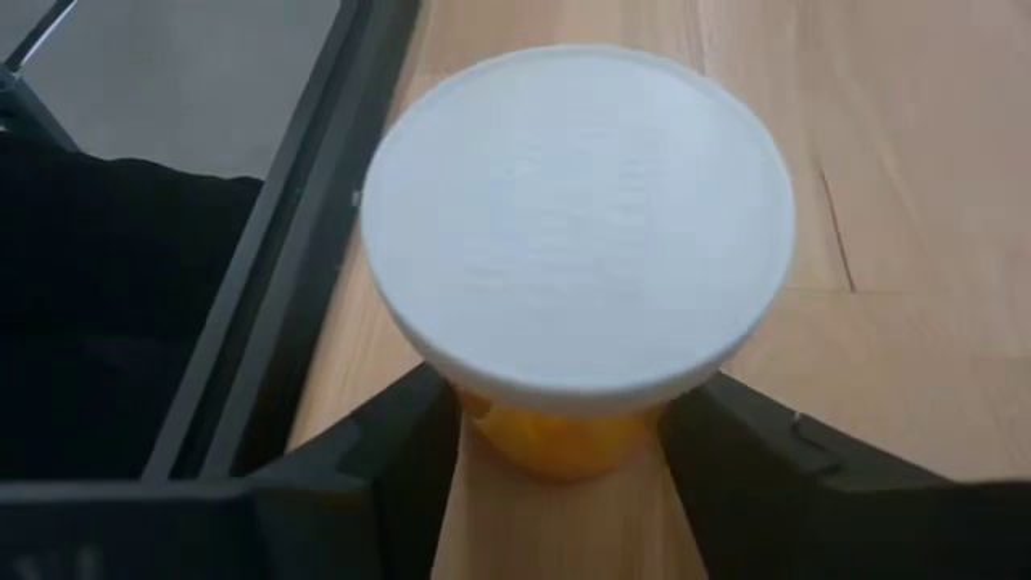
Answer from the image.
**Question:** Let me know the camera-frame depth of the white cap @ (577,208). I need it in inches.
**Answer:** 2.1

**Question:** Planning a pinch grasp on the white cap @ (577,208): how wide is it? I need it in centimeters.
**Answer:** 4.5

